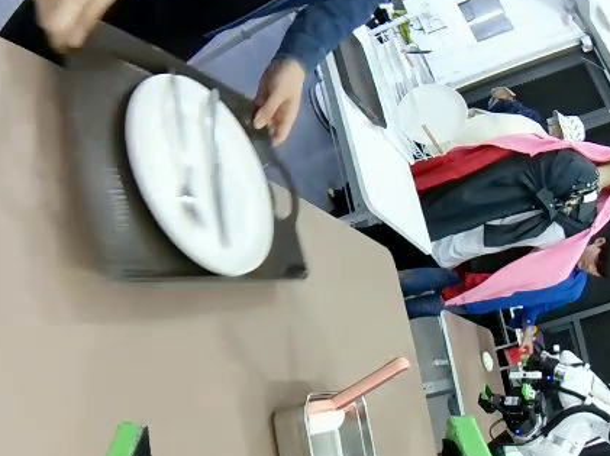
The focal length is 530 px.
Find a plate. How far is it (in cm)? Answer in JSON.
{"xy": [170, 157], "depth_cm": 54.9}
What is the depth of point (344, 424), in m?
0.750
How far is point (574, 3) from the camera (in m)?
3.420
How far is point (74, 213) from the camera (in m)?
0.459
